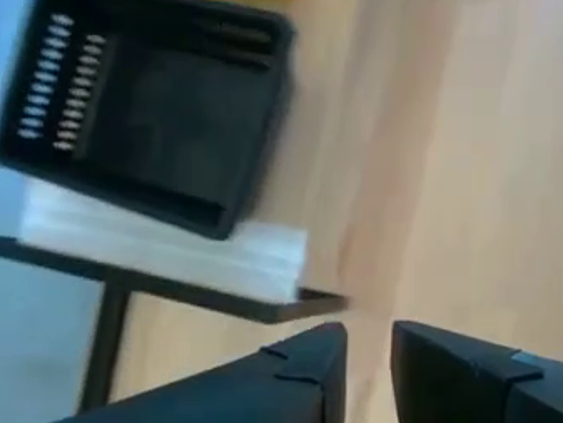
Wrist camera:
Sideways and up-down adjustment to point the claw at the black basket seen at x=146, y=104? I'd say 4.7 inches left and 1.2 inches up.
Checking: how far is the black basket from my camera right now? Maybe 13.5 inches.
